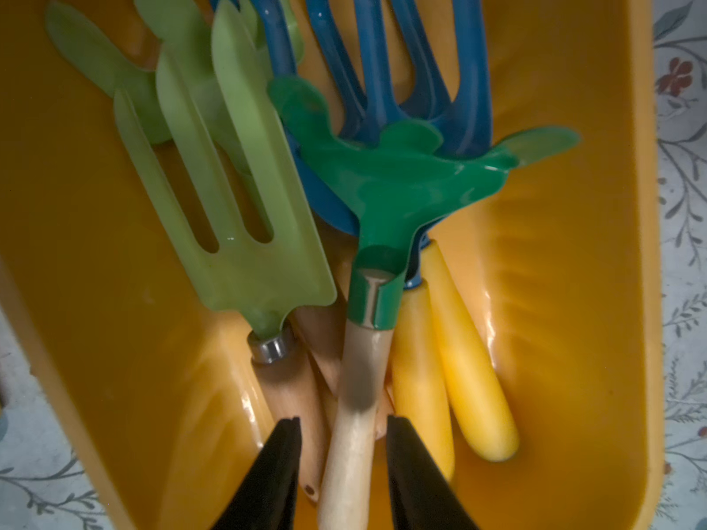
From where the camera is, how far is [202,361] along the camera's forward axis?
4.97 inches

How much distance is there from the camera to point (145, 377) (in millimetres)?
96

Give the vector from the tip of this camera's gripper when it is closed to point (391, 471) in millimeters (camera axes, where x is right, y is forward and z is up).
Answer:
(15, -12, -3)

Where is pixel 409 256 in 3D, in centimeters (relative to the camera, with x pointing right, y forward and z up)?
(2.0, 10.7, 0.3)

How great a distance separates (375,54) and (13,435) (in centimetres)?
22.7

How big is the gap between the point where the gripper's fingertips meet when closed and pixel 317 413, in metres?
0.035

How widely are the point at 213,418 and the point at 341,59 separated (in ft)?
0.494

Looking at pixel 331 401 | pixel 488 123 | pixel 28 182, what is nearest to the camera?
pixel 28 182

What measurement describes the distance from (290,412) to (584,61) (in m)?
0.149

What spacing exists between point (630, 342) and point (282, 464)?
10.6cm

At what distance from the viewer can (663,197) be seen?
155 millimetres

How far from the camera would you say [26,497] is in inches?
5.64

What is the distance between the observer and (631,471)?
10.3 centimetres

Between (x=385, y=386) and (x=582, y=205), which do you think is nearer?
(x=582, y=205)

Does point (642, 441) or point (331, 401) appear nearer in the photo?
point (642, 441)

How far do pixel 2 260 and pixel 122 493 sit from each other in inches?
2.59

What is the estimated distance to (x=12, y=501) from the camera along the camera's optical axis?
0.143m

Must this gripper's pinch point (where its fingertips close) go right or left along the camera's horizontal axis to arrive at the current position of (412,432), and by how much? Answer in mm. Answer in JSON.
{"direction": "right", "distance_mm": 22}

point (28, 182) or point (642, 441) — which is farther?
point (642, 441)

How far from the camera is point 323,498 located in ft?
0.387

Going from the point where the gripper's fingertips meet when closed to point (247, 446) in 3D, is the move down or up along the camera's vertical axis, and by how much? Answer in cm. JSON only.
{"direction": "down", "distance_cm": 3.3}

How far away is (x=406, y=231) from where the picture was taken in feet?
0.335

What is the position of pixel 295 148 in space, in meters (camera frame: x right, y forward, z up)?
(-0.020, 0.098, 0.036)

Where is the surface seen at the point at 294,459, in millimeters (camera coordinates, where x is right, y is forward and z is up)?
(-17, 84, -52)

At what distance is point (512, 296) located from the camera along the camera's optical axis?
13.9 cm

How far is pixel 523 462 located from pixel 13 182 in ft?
0.668

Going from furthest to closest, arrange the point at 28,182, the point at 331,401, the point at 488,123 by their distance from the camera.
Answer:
the point at 331,401, the point at 488,123, the point at 28,182
